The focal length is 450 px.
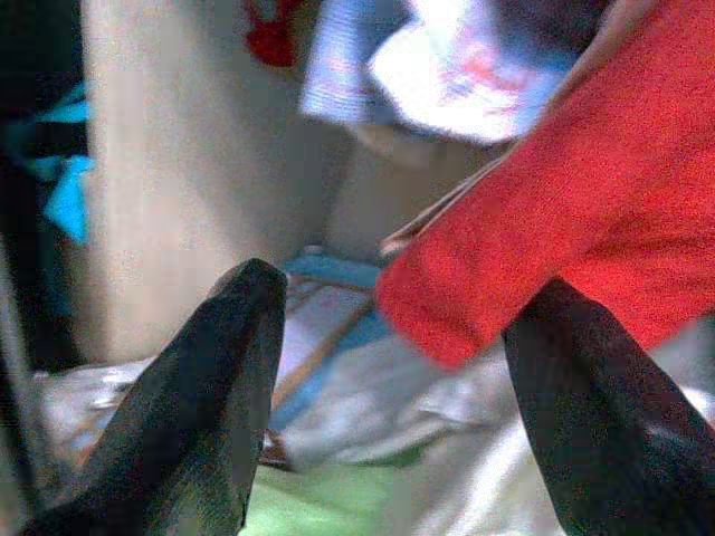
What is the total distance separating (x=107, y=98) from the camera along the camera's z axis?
0.38 metres

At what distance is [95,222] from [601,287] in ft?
1.57

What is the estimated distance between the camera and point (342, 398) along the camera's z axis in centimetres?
44.1

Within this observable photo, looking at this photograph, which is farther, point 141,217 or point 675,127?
point 141,217

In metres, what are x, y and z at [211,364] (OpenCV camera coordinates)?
(-0.020, 0.014, 0.062)

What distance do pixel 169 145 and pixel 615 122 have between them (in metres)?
0.44

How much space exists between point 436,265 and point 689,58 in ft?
0.15

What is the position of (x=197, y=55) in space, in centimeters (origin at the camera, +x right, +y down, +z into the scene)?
(-14.3, -18.5, 40.2)

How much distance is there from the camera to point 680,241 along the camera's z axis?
91 millimetres

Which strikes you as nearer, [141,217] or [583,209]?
[583,209]

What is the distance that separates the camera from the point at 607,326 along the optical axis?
0.226 feet

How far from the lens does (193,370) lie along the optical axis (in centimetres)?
6.1

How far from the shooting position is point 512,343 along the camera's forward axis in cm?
9.0

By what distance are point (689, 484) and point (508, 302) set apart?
31 mm

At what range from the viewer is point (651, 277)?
0.317 ft

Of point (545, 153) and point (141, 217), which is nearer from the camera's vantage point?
point (545, 153)

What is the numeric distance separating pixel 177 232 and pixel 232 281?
463 mm

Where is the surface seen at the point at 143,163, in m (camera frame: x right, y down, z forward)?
(-0.203, -0.094, 0.429)

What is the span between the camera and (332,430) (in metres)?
0.41

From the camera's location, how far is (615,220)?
0.227 feet

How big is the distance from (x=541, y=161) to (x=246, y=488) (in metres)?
0.07
